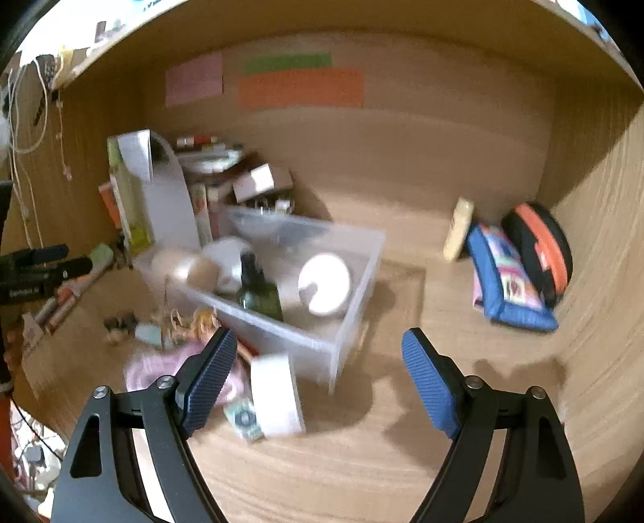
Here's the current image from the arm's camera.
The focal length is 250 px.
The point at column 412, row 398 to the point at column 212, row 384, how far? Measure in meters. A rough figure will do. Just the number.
0.19

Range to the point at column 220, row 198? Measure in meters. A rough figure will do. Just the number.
0.35

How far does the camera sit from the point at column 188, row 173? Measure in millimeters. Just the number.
317

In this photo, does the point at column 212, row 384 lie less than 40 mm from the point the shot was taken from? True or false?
false

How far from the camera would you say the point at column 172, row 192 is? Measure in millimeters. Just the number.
325

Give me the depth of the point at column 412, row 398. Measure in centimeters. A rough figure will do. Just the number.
20

